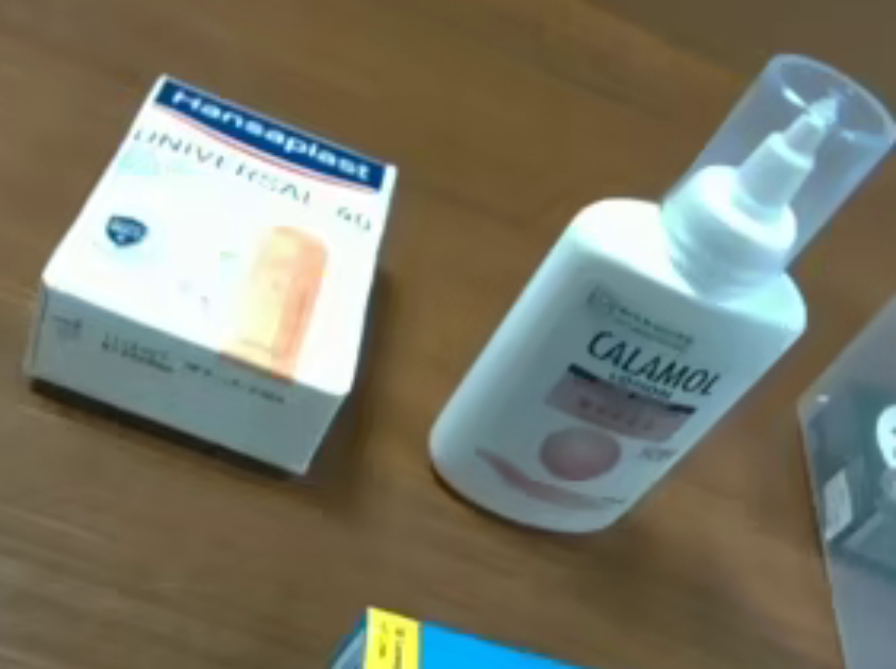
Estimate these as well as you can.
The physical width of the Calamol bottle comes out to 6.0 cm.
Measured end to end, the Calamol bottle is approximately 14.0 cm.
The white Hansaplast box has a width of 7.8 cm.
